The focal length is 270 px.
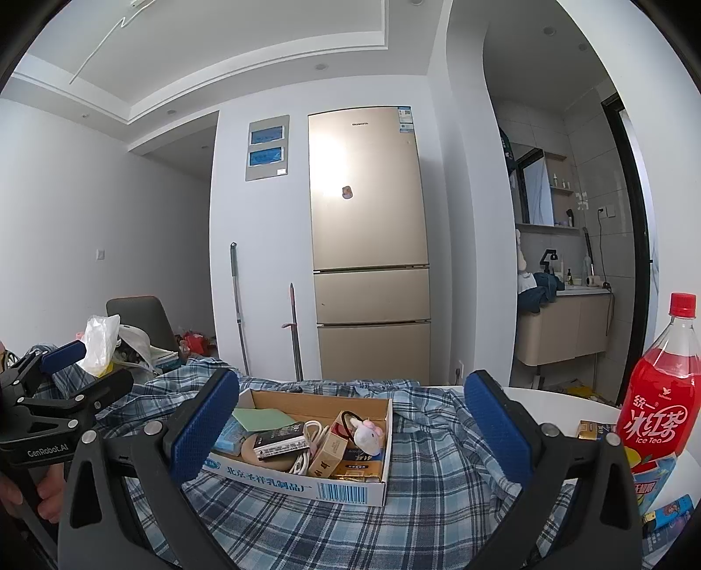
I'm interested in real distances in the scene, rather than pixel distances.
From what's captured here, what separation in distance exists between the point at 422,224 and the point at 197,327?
3.192m

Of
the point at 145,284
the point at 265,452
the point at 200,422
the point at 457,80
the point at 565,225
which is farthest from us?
the point at 145,284

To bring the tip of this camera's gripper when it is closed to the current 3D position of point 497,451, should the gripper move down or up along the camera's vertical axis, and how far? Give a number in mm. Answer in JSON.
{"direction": "down", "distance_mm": 20}

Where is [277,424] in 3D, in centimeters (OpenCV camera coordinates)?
(-10.3, 18.6, 33.9)

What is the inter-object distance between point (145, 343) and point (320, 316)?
0.816m

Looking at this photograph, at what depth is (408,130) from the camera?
3.620ft

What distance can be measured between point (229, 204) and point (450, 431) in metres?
1.947

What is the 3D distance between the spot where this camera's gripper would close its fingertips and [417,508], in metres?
0.203

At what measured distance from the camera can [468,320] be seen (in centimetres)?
136.5

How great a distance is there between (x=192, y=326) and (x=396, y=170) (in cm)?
314.7

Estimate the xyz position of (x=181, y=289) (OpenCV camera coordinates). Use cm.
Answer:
(-209.3, -4.6, 288.9)

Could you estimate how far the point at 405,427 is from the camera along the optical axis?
360 mm

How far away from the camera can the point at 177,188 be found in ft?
9.022

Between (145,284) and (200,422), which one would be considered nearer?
(200,422)

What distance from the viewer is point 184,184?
2.876 meters

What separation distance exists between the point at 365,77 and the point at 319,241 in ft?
4.821

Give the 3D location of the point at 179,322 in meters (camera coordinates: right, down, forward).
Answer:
(-2.104, 0.366, 2.839)

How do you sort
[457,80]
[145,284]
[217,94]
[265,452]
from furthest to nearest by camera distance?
[145,284] > [217,94] > [457,80] > [265,452]

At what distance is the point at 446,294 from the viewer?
1.660 metres

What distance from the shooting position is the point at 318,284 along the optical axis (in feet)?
4.010

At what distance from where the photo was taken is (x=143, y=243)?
2270 mm

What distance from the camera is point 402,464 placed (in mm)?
277

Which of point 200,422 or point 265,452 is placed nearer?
point 200,422

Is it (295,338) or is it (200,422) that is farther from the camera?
(295,338)

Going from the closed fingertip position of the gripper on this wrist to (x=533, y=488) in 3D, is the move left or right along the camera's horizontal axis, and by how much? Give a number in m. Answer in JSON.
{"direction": "right", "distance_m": 0.047}

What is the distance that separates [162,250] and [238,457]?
124.02 inches

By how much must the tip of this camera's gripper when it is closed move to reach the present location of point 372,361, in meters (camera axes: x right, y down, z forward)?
(0.103, 0.280, 1.093)
